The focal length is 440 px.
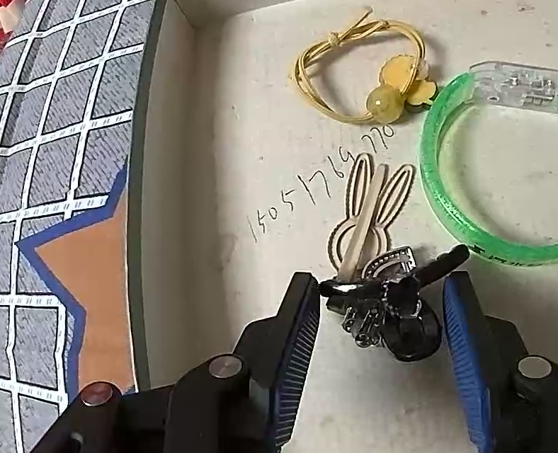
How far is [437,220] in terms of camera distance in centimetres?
13.9

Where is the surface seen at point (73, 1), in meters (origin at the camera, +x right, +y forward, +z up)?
(-0.150, 0.248, 0.143)

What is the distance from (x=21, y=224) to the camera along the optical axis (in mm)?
198

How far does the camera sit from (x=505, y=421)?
6.6 centimetres

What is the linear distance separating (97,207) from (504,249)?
16.4cm

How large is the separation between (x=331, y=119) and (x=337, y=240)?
0.155 feet

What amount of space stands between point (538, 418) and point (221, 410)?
0.185 feet

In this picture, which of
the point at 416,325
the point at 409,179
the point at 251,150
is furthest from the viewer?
the point at 251,150

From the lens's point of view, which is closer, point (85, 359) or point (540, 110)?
point (540, 110)

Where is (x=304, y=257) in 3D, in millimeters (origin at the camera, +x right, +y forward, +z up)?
(9, 148, -11)

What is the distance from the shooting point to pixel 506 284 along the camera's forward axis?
0.13 meters

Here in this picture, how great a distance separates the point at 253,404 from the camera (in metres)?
0.08

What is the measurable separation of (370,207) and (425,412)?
0.232 feet

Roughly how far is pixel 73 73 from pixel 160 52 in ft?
0.30

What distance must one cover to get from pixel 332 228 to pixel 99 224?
0.10m

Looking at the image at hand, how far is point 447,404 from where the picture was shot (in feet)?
0.40

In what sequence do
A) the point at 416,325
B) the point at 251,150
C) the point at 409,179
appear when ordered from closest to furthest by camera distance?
the point at 416,325, the point at 409,179, the point at 251,150

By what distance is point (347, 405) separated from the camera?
0.431 ft

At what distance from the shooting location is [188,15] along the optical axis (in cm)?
18.6

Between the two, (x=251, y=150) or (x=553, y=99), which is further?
(x=251, y=150)

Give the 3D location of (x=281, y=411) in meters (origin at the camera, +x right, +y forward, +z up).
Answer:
(-0.001, 0.080, -0.036)

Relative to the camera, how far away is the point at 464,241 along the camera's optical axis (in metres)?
0.13

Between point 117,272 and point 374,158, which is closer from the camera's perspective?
point 374,158
